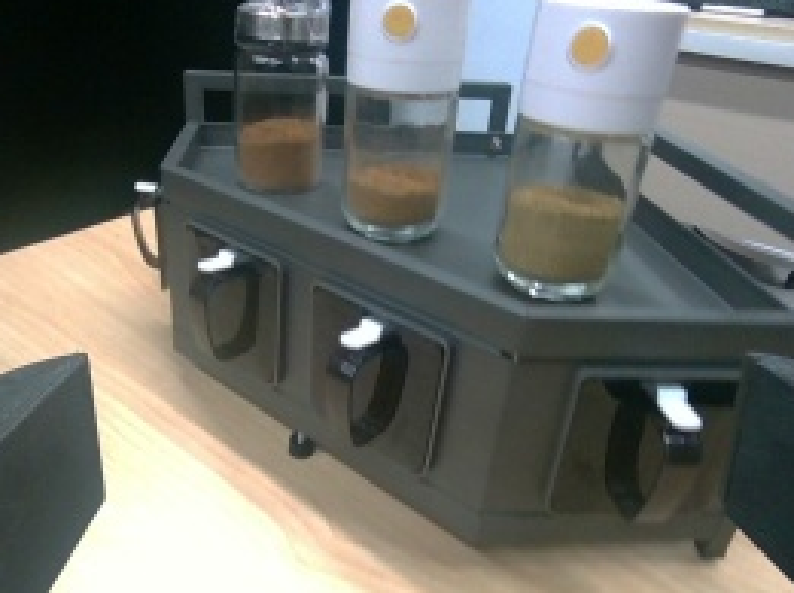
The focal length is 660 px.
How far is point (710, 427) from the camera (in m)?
0.299
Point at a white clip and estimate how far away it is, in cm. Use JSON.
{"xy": [360, 339], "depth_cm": 31.6}
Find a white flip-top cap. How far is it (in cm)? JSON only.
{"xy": [409, 13], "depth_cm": 33.3}
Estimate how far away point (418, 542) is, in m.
0.366
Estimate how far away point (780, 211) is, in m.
0.296
